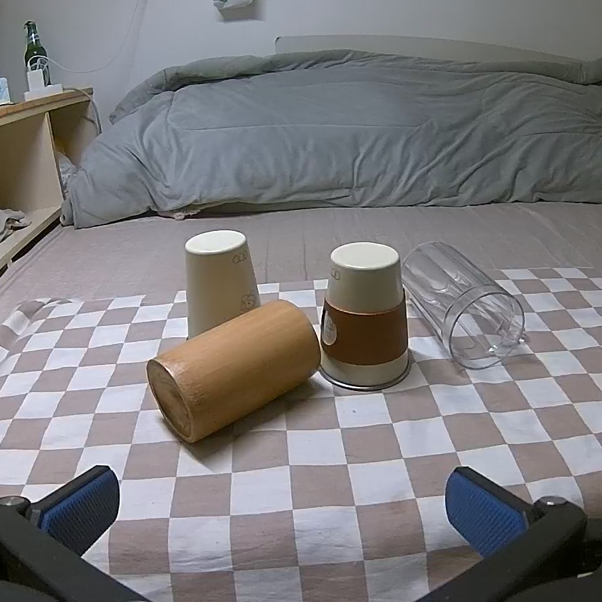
distance camera the wooden cup seen at (225, 372)
Report lengths in inches. Answer in JSON.
Answer:
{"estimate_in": 13.6}
Could you work out the distance between the checkered cloth seen at (314, 501) and the wooden cup seen at (225, 372)? Report lengths in inches. Answer in JSON.
Answer:
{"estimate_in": 4.3}
How broad is the wooden cup seen at (225, 372)? Report lengths in inches. Answer in JSON.
Answer:
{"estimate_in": 2.7}
distance camera the checkered cloth seen at (314, 501)
Report lengths in inches. Answer in JSON.
Answer:
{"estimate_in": 12.1}
Can u tell how long the wooden cup seen at (225, 372) is
Report lengths in inches. Answer in JSON.
Answer:
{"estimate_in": 5.2}
